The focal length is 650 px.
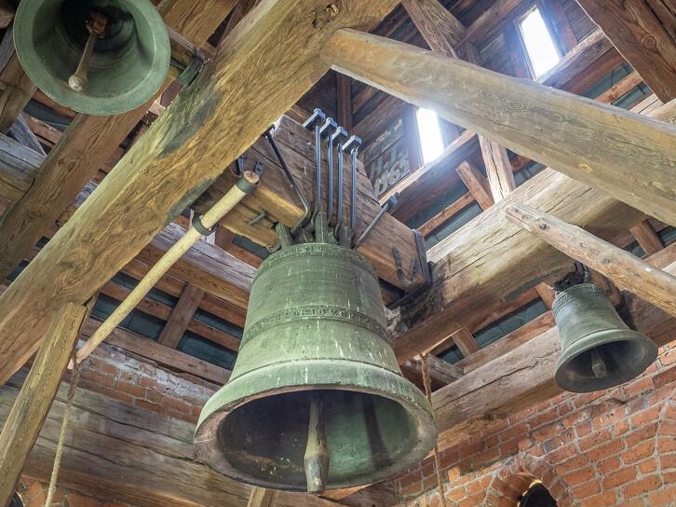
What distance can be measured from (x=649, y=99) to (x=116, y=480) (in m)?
3.18

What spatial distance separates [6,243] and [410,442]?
2129 mm

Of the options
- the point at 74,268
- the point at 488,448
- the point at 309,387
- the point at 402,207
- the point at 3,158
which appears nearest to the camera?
the point at 309,387

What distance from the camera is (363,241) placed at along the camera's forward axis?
2.70 metres

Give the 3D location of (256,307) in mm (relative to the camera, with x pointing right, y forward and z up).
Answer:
(-254, 2032, -169)

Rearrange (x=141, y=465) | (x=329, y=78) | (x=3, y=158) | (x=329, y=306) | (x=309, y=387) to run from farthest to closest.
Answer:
(x=329, y=78) > (x=141, y=465) > (x=3, y=158) > (x=329, y=306) > (x=309, y=387)

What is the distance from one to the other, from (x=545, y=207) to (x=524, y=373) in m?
1.31

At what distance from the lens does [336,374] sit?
1.59 meters

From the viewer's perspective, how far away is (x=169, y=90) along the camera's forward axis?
4674 millimetres

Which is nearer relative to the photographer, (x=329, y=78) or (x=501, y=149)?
(x=501, y=149)

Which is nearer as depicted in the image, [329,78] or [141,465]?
[141,465]

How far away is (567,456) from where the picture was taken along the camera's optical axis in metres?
3.86

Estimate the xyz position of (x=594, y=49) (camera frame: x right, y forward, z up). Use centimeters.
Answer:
(181, 461, 143)

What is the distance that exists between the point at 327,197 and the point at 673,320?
172 cm

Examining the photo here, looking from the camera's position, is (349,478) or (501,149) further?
(501,149)

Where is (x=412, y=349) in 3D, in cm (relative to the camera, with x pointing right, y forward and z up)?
(34, 296, -45)

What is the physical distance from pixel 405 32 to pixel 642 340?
489 centimetres

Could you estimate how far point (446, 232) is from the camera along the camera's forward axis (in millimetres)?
5398

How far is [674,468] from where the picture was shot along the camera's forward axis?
3358 mm

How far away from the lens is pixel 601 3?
2.81 m

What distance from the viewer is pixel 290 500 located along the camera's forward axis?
3923 mm

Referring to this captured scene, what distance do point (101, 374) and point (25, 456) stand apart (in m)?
1.60

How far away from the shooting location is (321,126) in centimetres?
275
